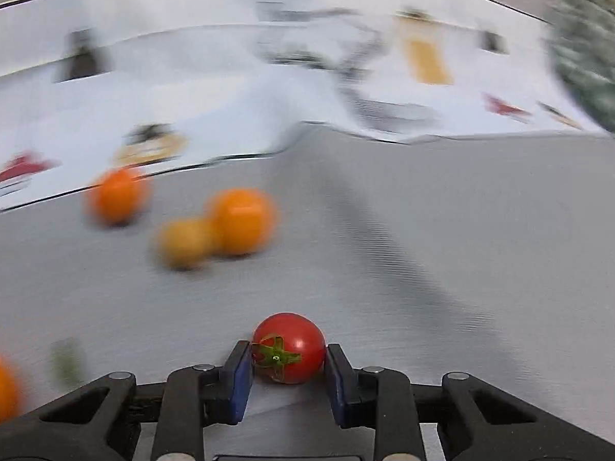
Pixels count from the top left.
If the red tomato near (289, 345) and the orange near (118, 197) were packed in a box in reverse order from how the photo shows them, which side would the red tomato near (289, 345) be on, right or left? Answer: left
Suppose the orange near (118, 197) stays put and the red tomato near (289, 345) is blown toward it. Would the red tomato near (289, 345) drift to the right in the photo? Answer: no
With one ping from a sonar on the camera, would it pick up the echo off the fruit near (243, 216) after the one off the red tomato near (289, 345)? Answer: yes
